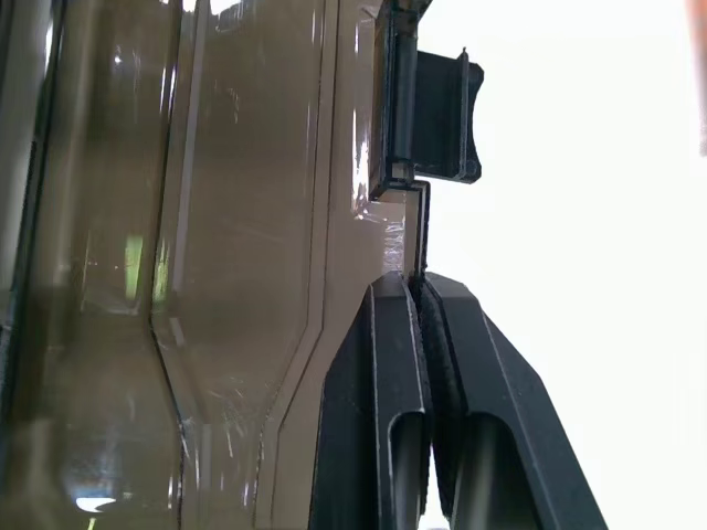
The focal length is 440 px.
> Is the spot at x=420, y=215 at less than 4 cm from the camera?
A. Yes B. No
B. No
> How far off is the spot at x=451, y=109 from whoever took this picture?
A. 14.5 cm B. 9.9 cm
B. 9.9 cm
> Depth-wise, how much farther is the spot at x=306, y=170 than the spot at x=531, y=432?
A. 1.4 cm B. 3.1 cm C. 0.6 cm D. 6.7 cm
D. 6.7 cm
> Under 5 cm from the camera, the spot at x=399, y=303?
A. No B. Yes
A. No
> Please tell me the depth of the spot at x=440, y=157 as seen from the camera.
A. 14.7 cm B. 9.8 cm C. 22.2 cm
B. 9.8 cm
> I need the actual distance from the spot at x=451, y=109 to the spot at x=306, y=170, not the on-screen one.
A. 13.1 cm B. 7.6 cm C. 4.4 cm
C. 4.4 cm
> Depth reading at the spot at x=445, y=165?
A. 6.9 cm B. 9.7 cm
B. 9.7 cm
